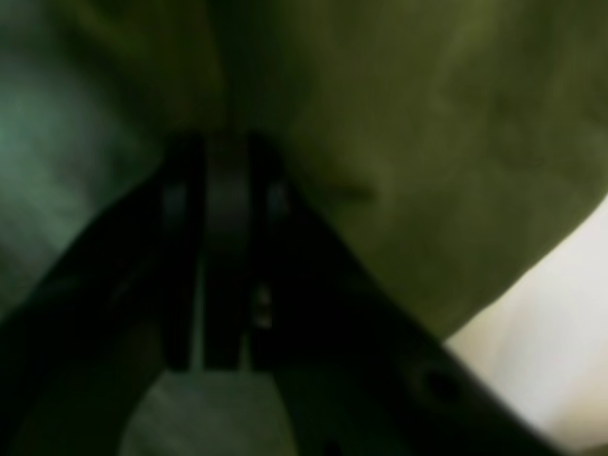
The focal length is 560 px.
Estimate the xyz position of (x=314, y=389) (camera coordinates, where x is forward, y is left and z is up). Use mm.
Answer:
(85, -1, -24)

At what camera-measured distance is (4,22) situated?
9.1 cm

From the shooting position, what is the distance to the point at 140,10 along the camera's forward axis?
3.96 inches

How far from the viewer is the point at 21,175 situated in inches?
3.99

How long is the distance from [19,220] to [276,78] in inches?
2.38

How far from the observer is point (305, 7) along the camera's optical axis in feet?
0.38

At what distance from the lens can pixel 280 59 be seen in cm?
11.5

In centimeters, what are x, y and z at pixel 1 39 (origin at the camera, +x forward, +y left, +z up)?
(9.2, 5.4, 3.4)

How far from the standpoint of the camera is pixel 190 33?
0.11 m

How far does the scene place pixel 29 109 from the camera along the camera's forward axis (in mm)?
98

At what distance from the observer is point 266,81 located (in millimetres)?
116

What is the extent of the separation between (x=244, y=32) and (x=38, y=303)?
0.07m

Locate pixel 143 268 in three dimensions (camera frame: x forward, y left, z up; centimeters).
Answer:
(8.2, 2.4, -0.6)

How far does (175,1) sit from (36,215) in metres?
0.05

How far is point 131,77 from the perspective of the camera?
103 mm
